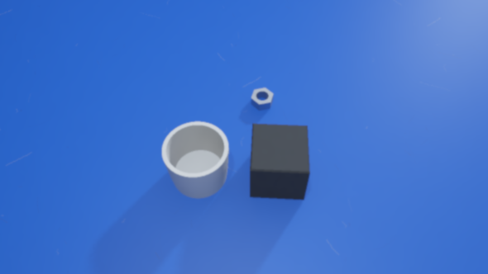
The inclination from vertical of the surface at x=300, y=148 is 90°.
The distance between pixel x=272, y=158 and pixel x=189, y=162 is 68 millimeters.
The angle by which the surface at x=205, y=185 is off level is 86°.
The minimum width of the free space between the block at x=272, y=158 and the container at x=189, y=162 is 15 millimeters.
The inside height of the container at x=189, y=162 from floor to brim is 29 millimeters.
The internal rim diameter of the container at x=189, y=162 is 39 millimeters.
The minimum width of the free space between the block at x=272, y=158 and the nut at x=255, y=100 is 41 millimeters.
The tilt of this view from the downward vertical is 35°.
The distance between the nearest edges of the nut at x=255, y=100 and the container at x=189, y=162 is 53 millimeters.
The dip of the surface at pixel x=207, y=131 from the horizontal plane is 87°.
